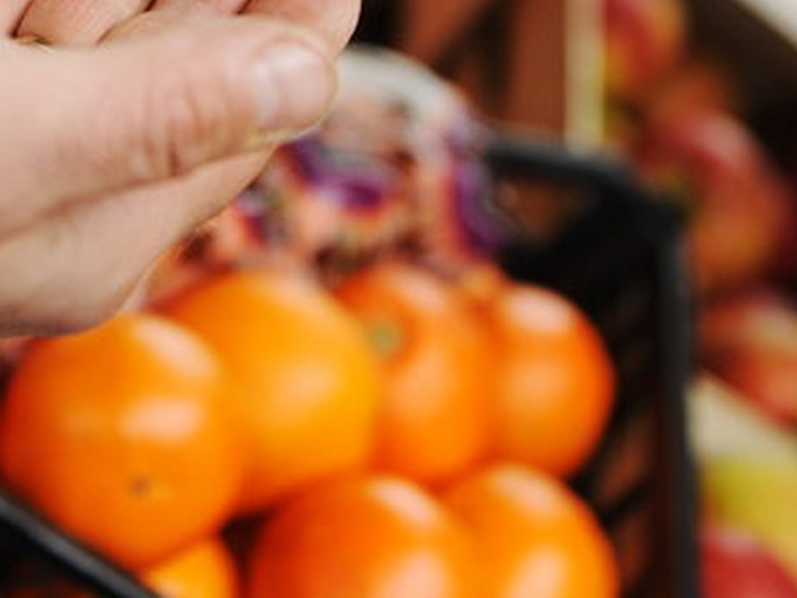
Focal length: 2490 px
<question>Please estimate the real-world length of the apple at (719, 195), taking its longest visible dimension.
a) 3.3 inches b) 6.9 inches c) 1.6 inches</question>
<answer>a</answer>
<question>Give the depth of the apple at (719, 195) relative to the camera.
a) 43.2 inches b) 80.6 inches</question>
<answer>a</answer>
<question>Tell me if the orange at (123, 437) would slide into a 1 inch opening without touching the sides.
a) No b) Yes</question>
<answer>a</answer>
